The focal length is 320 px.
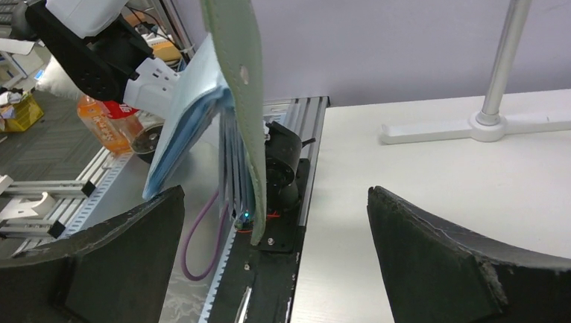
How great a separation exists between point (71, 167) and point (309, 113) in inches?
87.19

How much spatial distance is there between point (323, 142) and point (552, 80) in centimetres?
46.4

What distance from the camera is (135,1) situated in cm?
64.7

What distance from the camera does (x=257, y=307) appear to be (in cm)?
45.0

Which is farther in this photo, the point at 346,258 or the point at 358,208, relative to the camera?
the point at 358,208

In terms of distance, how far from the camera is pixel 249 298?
0.461m

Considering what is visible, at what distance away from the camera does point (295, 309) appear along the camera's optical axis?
1.442 feet

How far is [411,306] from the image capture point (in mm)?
103

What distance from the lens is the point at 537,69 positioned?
629 mm

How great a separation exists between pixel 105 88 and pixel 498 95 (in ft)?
1.888

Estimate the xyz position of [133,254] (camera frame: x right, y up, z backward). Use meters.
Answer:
(-0.046, -0.028, -0.096)

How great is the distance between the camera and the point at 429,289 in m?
0.090

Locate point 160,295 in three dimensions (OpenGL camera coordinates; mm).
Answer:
(-46, -50, -119)

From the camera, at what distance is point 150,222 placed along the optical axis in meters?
0.108

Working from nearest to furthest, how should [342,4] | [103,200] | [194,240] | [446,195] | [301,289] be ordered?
[301,289]
[446,195]
[194,240]
[342,4]
[103,200]

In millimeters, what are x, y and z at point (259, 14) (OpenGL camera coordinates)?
(-55, 303, -655)

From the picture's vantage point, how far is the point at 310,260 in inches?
19.06

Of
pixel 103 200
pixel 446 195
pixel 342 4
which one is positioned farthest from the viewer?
pixel 103 200

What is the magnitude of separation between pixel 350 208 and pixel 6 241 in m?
0.734

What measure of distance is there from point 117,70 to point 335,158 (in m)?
0.396

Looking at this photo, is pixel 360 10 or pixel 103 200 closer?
pixel 360 10

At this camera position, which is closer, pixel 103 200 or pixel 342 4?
pixel 342 4

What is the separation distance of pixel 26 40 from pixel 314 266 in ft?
1.777
